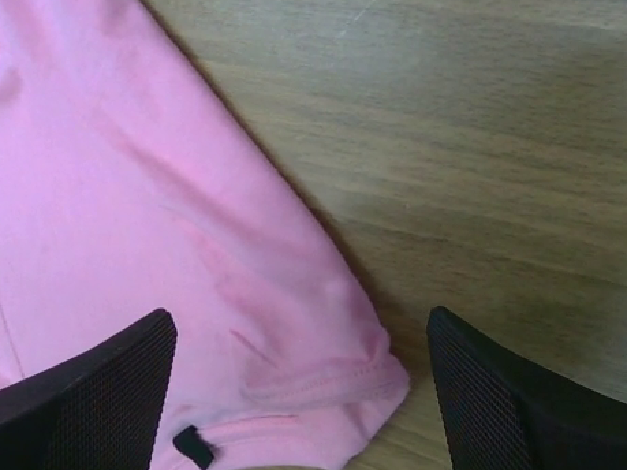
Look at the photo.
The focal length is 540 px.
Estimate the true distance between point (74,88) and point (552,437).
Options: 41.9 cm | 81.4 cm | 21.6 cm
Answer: 21.6 cm
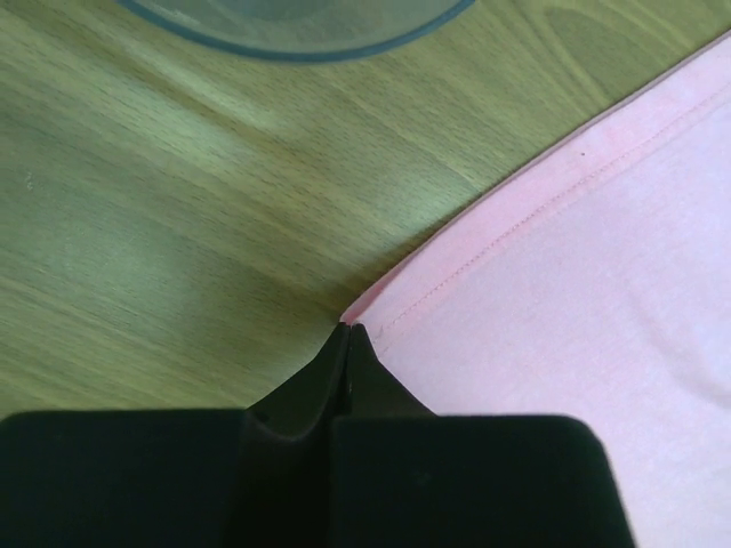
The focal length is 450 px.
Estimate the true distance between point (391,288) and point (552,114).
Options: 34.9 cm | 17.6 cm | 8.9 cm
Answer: 8.9 cm
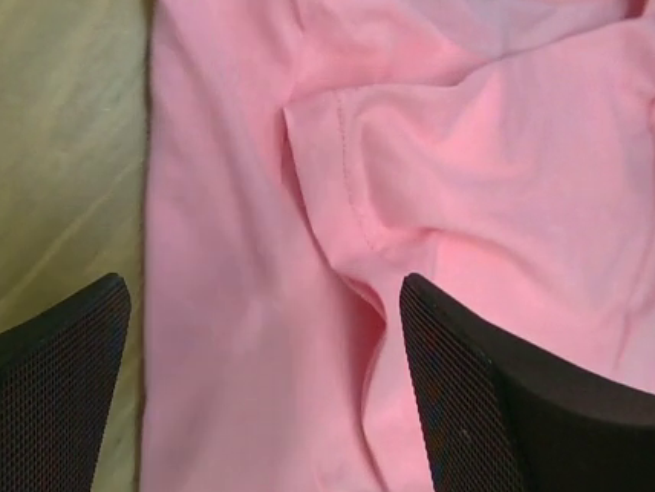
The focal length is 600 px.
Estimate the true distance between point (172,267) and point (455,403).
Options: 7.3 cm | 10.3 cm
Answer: 10.3 cm
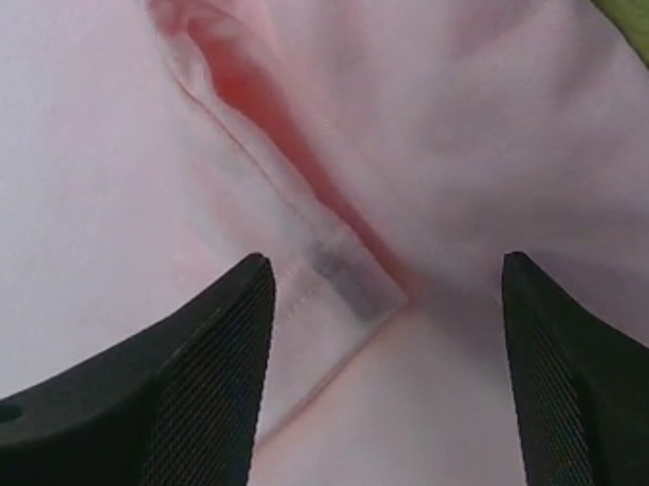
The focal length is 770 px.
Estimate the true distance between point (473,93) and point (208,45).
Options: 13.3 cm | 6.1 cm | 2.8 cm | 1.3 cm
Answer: 6.1 cm
